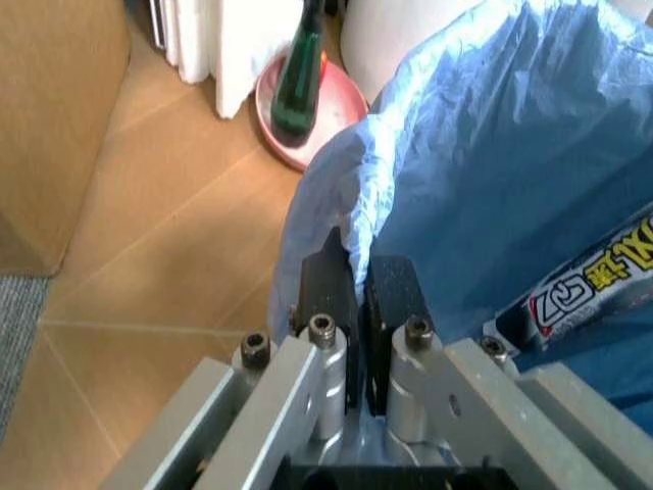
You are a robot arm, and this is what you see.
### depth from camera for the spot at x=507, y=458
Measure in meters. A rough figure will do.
0.06 m.

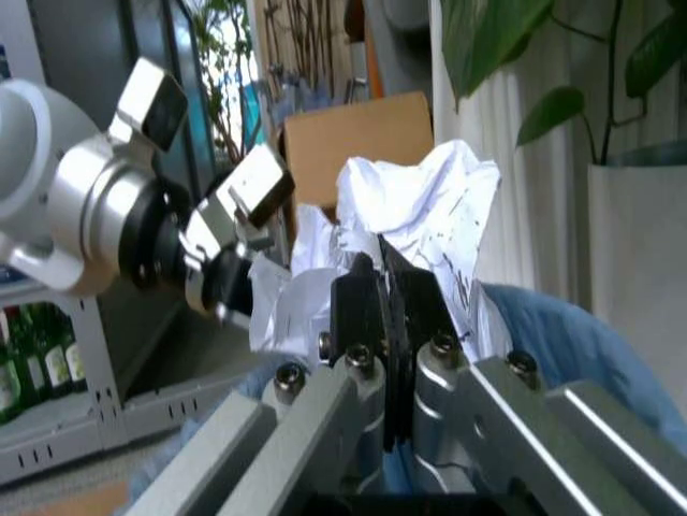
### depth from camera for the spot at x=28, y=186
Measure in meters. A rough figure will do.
0.24 m.

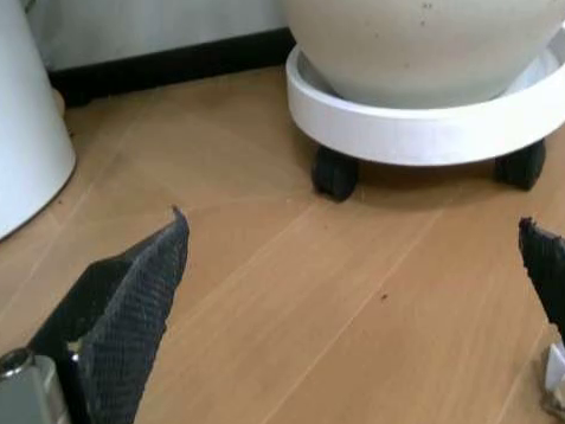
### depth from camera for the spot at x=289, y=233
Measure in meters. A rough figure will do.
0.47 m.

